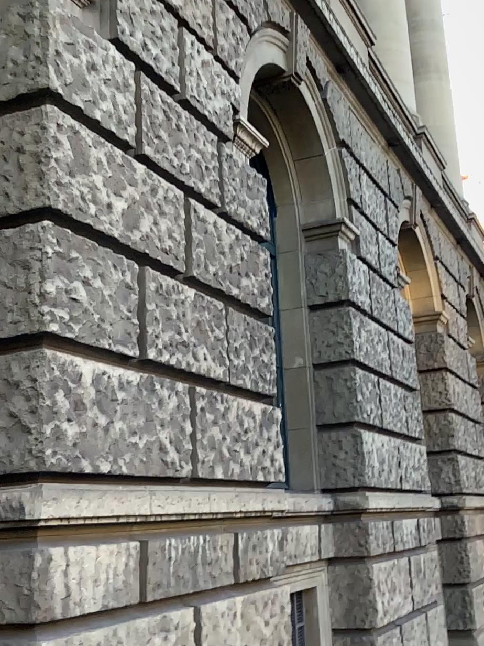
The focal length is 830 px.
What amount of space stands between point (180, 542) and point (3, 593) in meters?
0.93

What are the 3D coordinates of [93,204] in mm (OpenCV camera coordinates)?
(-629, -504, 3561)

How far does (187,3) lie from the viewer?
4731mm

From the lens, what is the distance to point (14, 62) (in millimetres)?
3550

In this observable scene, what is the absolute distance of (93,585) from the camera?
3238mm

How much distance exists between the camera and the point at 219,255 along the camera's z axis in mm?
4580

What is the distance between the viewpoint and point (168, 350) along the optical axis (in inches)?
154

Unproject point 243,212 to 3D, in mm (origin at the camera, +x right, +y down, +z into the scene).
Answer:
(6, -660, 4965)

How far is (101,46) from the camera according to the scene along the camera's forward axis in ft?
12.4

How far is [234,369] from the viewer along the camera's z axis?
4567 millimetres

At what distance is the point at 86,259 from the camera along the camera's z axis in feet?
11.4

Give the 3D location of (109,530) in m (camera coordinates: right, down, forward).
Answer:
(-0.52, 0.81, 3.33)

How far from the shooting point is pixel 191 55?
4.66 metres
